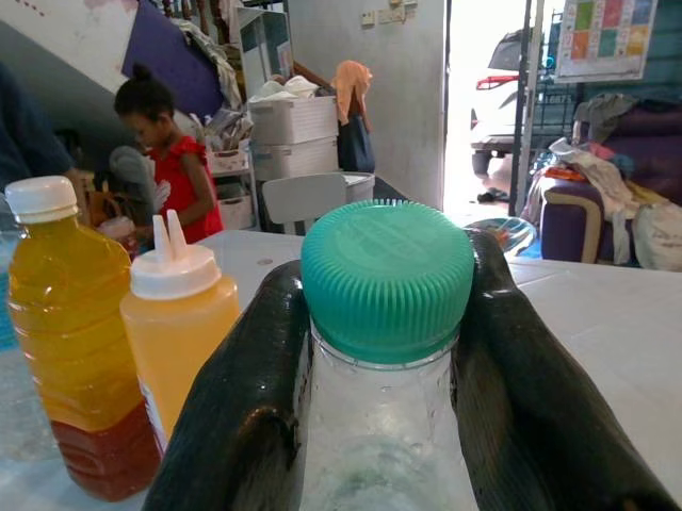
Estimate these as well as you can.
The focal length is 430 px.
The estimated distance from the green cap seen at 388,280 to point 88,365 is 22 centimetres.
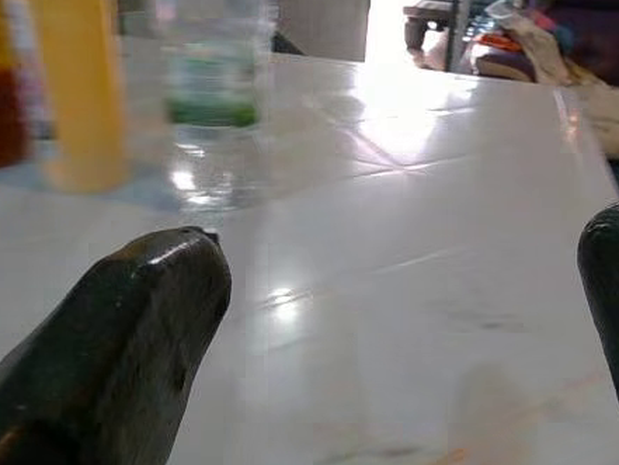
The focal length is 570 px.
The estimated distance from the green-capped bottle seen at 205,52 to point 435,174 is 20 centimetres.
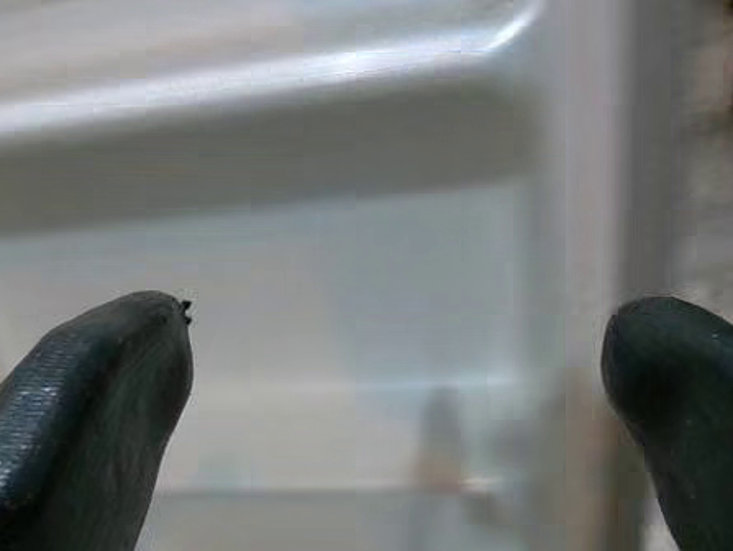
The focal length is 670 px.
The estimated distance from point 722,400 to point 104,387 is 7 centimetres.
